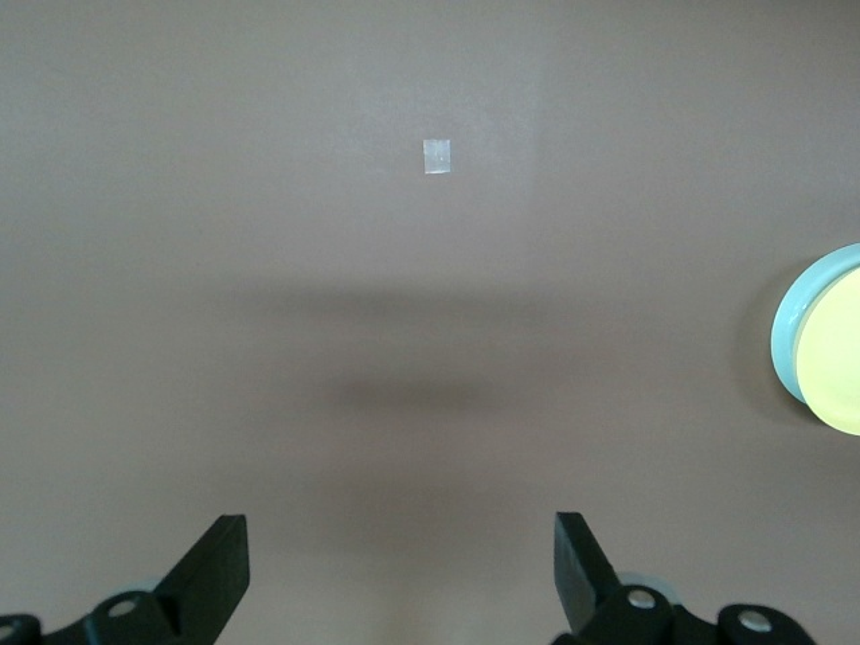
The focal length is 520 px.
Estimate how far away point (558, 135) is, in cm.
47.8
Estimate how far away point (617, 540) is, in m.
0.581
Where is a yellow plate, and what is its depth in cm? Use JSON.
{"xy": [835, 359], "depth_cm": 49.5}
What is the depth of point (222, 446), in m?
0.548
